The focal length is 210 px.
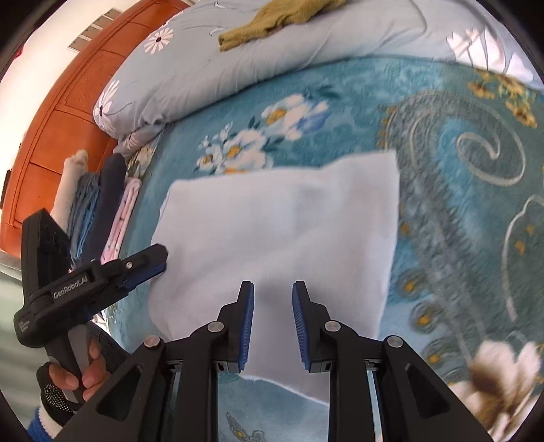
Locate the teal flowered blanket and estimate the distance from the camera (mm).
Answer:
(442, 170), 116 mm

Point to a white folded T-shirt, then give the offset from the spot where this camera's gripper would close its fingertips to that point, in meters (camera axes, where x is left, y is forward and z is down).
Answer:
[278,231], offset (-0.005, 0.046, -0.039)

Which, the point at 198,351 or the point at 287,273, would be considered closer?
the point at 198,351

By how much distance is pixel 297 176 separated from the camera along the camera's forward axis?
176mm

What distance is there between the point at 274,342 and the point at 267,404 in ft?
0.229

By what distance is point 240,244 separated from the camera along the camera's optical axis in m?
0.190

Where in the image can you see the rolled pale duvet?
(237, 50)

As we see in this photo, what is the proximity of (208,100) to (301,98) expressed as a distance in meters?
0.212

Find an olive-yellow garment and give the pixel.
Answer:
(272, 16)

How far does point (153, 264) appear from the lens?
0.211m

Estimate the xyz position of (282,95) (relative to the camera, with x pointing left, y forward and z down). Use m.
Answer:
(-0.015, 0.247, -0.195)

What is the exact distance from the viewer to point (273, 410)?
140mm

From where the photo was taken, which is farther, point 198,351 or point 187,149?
point 187,149

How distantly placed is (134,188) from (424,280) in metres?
0.611

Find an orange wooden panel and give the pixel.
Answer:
[68, 102]

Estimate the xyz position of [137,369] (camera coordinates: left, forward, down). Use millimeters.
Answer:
(48, 52, 49)

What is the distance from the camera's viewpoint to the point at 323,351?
0.069 meters

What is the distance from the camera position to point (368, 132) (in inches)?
6.27

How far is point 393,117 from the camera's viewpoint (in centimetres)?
14.6

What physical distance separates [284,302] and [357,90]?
226 millimetres

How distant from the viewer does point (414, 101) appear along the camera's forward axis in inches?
5.30
